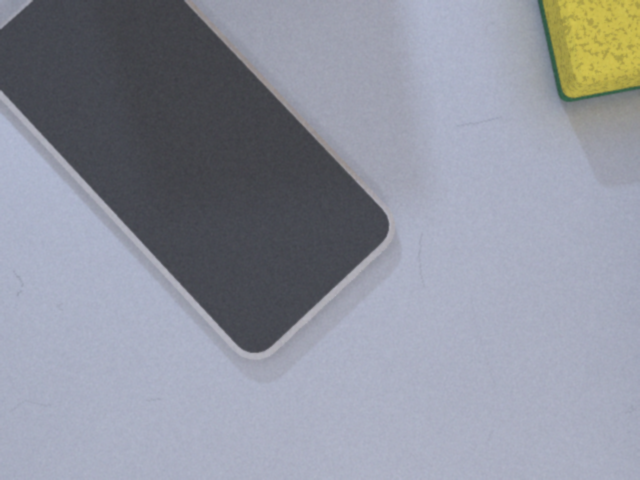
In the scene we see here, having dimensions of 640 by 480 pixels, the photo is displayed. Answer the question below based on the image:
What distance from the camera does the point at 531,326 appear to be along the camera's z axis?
39.5cm

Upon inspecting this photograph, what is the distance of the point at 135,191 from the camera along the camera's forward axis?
391 mm

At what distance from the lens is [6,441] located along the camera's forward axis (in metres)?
0.390

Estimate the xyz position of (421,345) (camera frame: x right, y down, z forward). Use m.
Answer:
(0.034, 0.035, 0.394)

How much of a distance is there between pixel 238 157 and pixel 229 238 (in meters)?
0.027

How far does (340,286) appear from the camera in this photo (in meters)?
0.389

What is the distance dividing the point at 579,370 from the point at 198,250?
0.133 meters

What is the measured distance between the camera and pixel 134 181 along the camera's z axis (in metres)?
0.392

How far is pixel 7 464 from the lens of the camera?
0.390 m

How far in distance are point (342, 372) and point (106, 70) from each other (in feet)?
0.421

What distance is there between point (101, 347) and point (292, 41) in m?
0.123

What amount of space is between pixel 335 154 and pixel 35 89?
0.103 meters

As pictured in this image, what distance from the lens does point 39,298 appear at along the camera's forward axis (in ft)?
1.298

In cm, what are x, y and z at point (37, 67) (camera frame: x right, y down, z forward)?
(-9.5, -5.8, 39.6)

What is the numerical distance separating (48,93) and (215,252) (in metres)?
0.078

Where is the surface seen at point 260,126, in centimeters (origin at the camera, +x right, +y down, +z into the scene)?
(-2.0, -3.8, 39.4)

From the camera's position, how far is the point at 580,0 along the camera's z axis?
378 millimetres

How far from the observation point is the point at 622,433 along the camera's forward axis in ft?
1.285
